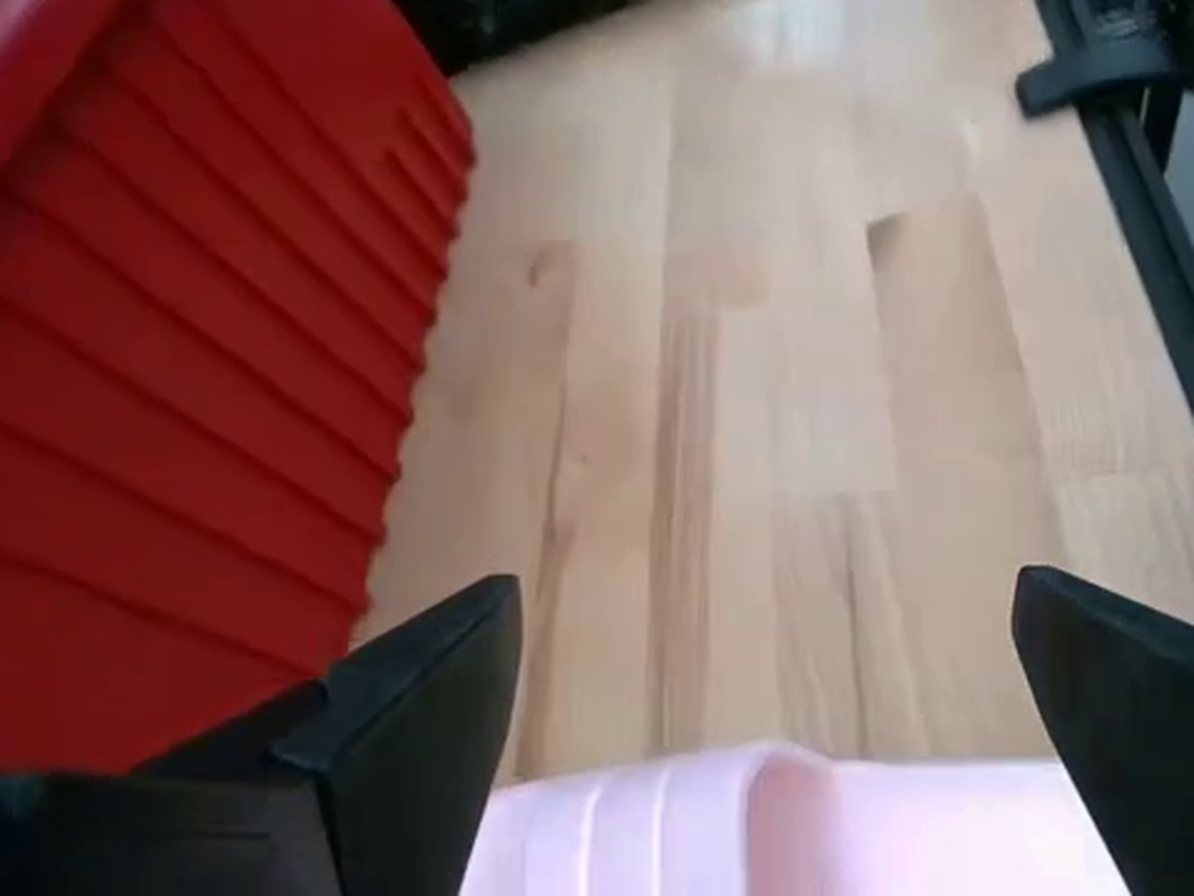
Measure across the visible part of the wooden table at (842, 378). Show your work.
Actual span ~ 31.4 cm
Endpoints: (417, 400), (1167, 362)
Span in the image = sqrt((1167 - 417)**2 + (400 - 362)**2) = 751 px
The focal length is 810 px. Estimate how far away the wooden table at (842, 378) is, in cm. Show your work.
Depth = focal length * actual span / span in the image = 810 * 31.4 / 751 = 33.9 cm
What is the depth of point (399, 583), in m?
0.331
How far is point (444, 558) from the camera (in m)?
0.331
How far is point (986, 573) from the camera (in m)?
0.249
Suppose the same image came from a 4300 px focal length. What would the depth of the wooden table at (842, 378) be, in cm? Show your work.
Depth = focal length * actual span / span in the image = 4300 * 31.4 / 751 = 179.8 cm
